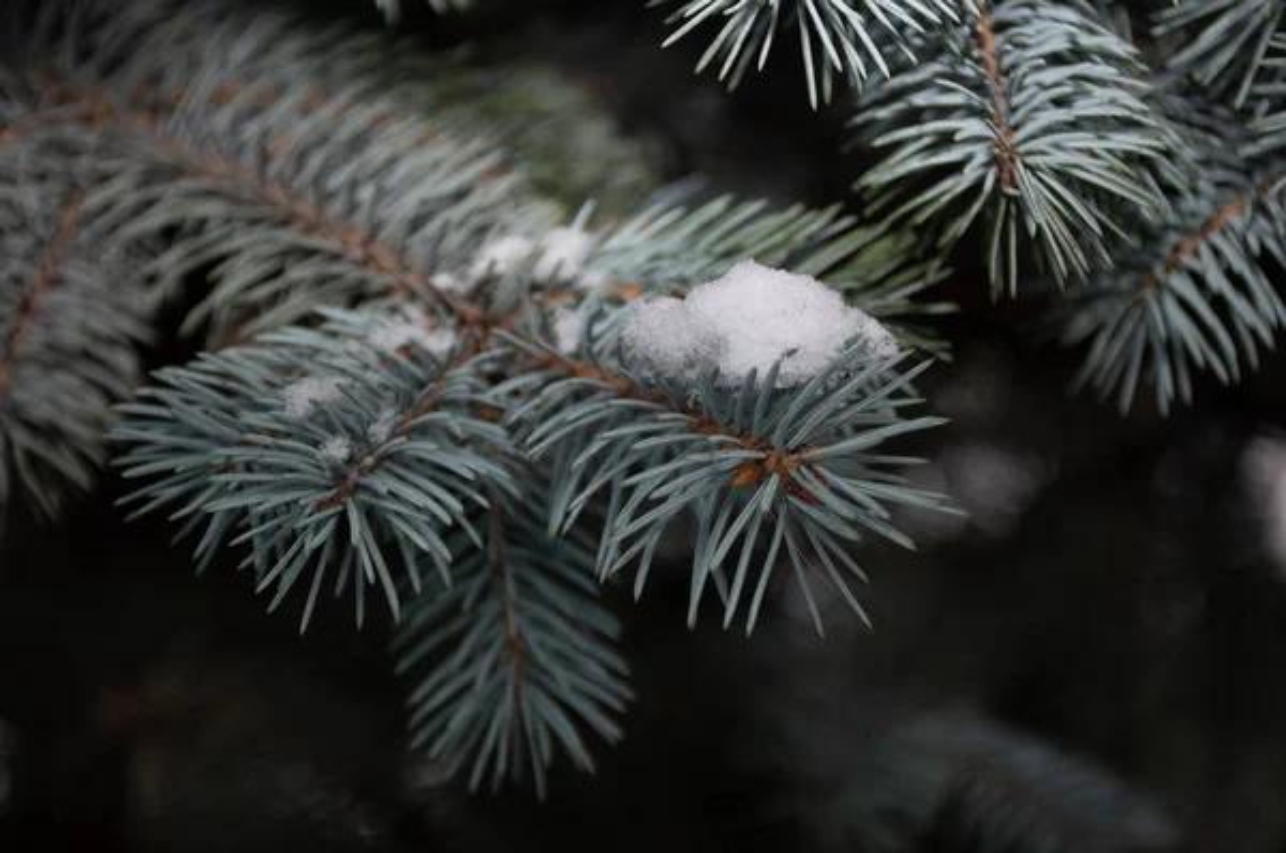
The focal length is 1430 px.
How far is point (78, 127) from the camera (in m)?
0.296
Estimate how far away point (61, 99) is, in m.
0.308
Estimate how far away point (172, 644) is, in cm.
38.6
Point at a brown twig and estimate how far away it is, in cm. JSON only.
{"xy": [262, 193], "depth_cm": 28.6}
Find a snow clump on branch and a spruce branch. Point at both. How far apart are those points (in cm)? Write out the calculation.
Snow clump on branch: at (751, 328), depth ≈ 22.0 cm
Spruce branch: at (725, 470), depth ≈ 21.4 cm
Offset in the image plane ≈ 2.2 cm
Depth offset = 22.0 - 21.4 = 0.6 cm
Distance = sqrt(offset in the image plane^2 + depth offset^2) = sqrt(2.2^2 + 0.6^2) = 2.3 cm
